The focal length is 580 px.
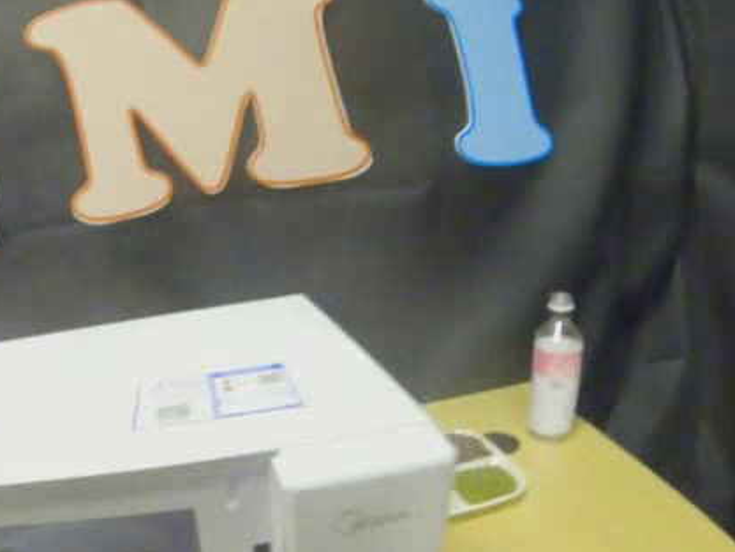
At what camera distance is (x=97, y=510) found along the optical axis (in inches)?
8.48

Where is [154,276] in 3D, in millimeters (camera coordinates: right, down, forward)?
(-252, -3, 642)

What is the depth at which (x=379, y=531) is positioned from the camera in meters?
0.233

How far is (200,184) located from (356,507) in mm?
505

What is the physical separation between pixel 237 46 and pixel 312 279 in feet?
1.092

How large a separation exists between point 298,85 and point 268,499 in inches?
21.53

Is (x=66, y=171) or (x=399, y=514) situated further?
(x=66, y=171)

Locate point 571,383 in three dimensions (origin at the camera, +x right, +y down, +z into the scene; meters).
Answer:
(0.257, 0.128, 0.649)

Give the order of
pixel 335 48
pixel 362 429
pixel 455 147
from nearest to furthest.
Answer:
pixel 362 429, pixel 335 48, pixel 455 147

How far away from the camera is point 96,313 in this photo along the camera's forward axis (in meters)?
0.630

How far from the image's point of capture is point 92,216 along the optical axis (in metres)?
0.602

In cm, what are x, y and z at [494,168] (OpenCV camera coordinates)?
(18.0, -16.4, 74.2)

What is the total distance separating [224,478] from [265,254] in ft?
1.523

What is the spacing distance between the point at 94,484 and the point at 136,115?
51.5cm

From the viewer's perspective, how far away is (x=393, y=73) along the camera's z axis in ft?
2.215

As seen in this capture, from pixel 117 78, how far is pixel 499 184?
497mm

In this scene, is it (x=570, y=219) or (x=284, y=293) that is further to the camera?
(x=570, y=219)

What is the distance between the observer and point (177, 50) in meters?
0.589

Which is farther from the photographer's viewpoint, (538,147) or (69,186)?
(538,147)

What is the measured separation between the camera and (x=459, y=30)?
68.8 cm

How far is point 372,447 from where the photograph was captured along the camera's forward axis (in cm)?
24.2

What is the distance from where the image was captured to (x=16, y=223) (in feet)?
1.893

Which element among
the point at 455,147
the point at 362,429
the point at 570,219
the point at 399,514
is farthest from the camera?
the point at 570,219
